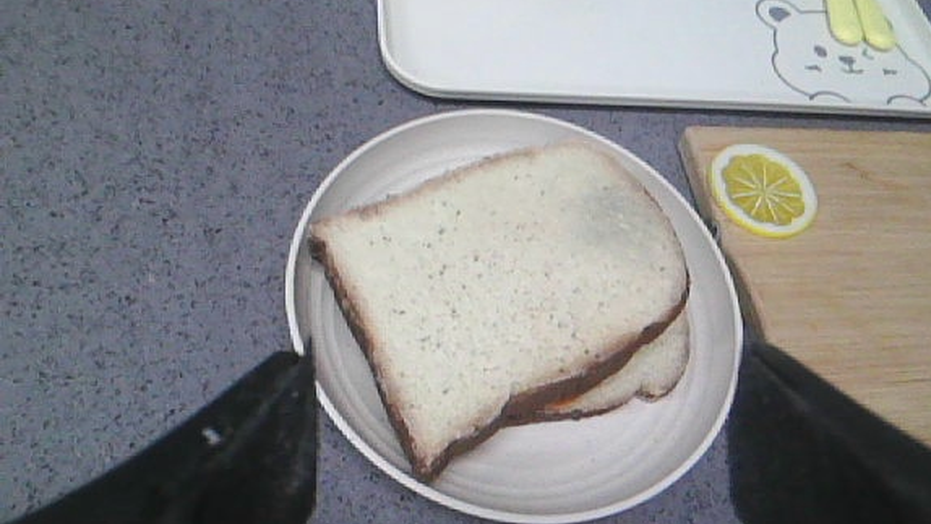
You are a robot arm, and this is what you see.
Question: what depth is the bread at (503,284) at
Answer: Roughly 31.4 cm.

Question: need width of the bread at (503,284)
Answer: Close to 13.8 cm.

